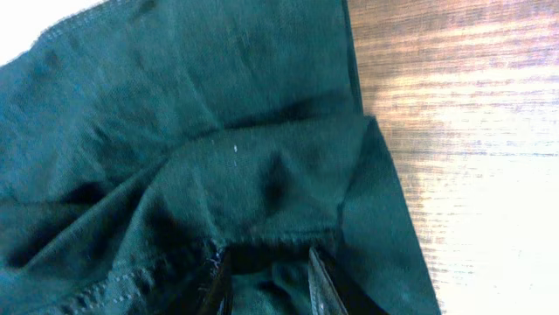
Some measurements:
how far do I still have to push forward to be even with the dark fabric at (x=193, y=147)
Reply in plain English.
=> The approach depth from the fingertips to the dark fabric at (x=193, y=147) is about 3.3 cm.
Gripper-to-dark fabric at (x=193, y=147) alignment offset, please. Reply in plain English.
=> To line the gripper up with the dark fabric at (x=193, y=147), it should move 3.4 cm left and 2.7 cm up.
